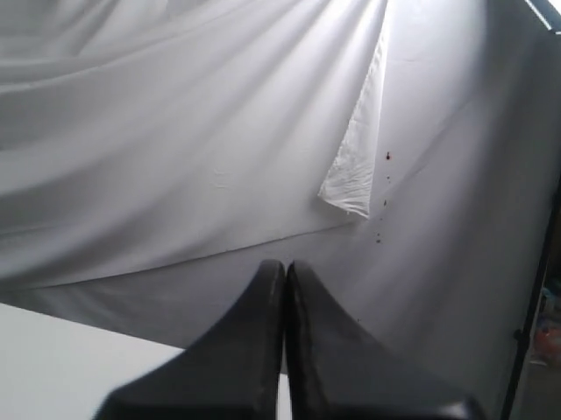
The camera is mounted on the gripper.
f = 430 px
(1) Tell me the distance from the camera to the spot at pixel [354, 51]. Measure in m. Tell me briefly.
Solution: Maybe 1.151 meters.
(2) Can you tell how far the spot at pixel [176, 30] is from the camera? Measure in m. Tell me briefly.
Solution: The camera is 1.194 meters from the spot at pixel [176, 30].
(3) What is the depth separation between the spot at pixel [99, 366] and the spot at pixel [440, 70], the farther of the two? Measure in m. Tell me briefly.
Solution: 0.440 meters farther.
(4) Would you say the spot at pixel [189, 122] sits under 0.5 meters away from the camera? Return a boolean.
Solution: false
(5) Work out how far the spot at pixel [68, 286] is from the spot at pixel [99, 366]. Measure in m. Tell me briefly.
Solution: approx 0.751 meters
